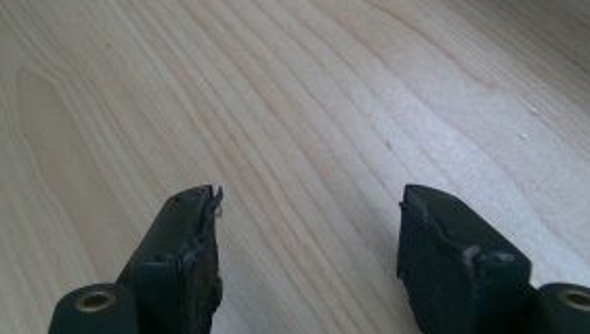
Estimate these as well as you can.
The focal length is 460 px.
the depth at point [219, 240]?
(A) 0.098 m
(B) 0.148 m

(B) 0.148 m

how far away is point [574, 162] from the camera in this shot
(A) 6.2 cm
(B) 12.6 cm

(B) 12.6 cm

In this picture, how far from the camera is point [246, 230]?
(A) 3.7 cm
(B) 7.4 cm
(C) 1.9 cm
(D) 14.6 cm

(D) 14.6 cm

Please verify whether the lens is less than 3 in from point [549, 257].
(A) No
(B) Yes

(A) No

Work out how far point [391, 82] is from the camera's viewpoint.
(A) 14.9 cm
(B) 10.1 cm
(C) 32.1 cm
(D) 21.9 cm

(A) 14.9 cm

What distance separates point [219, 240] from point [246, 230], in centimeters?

1.0 cm

